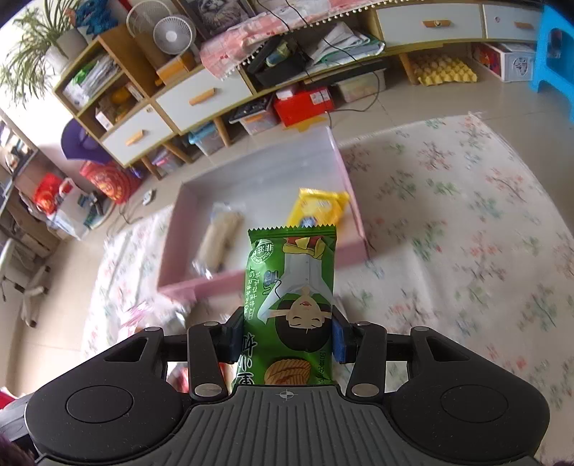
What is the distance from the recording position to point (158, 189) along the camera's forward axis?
124.3 centimetres

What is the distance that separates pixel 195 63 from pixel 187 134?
355mm

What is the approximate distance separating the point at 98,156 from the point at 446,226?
1511 millimetres

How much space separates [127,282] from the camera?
418 mm

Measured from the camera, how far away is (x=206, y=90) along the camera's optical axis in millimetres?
879

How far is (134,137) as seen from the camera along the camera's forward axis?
39.53 inches

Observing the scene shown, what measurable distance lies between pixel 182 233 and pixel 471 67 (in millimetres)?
1404

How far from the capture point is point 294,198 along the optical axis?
358 millimetres

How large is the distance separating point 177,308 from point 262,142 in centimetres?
90.0

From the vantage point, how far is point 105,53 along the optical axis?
0.66 m

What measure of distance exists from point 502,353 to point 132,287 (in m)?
0.51

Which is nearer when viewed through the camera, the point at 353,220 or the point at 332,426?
the point at 332,426

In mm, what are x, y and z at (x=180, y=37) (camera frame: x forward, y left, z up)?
(754, 424, 834)

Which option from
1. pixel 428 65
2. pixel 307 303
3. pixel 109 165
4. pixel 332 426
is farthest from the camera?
pixel 109 165

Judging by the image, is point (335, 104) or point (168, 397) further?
point (335, 104)

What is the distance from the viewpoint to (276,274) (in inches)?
4.86

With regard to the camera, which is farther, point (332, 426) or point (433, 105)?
point (433, 105)

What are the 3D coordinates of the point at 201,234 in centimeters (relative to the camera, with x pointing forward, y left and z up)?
(39.3, 13.1, 1.9)

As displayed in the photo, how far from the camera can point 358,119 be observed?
2.959 feet

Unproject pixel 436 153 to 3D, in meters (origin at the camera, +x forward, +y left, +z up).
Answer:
(0.303, -0.198, 0.125)

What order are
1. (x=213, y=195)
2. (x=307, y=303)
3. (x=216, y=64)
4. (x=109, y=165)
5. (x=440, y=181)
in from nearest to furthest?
1. (x=307, y=303)
2. (x=440, y=181)
3. (x=213, y=195)
4. (x=216, y=64)
5. (x=109, y=165)

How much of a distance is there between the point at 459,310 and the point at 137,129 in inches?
50.26

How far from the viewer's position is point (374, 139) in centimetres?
35.9
